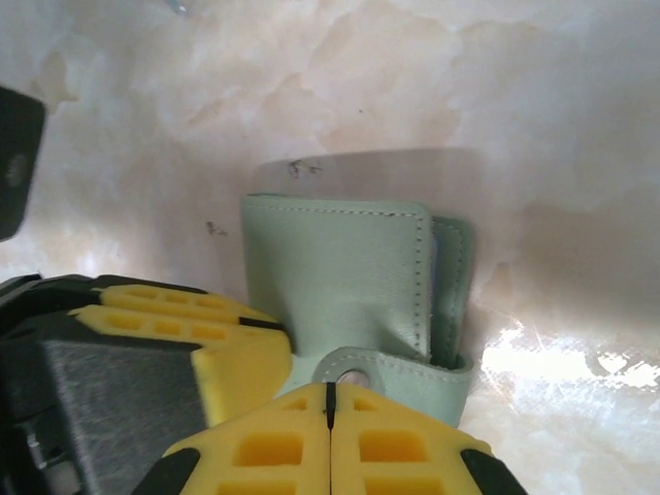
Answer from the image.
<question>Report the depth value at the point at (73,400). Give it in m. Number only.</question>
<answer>0.097</answer>
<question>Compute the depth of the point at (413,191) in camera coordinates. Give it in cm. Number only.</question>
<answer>12.4</answer>
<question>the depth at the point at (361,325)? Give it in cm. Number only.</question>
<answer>12.4</answer>
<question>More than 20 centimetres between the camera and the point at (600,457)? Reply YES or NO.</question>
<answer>NO</answer>
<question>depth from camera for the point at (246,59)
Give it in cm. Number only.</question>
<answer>14.3</answer>
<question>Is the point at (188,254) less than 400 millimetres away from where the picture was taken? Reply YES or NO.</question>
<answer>YES</answer>
